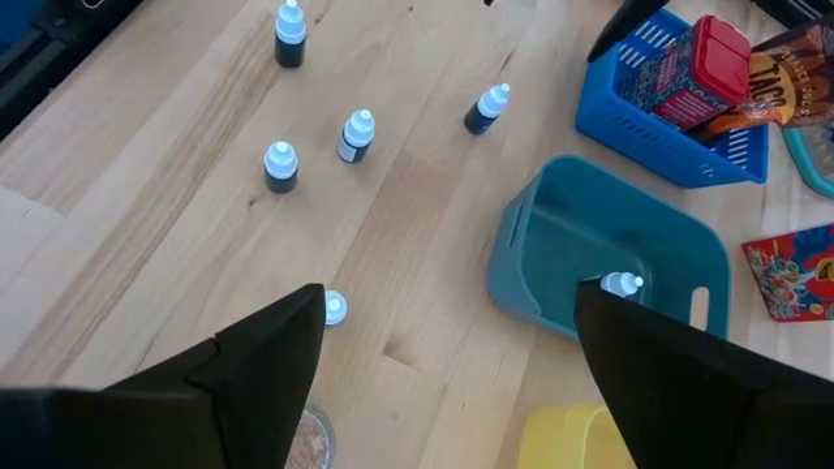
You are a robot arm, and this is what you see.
If I crop the image to keep only what lies left of the gripper, will the brown packet at 789,102 still be in the crop?
no

If the small bottle at 485,111 were turned to face away from the brown packet at 789,102, which way would it face in the image, left or right?
left

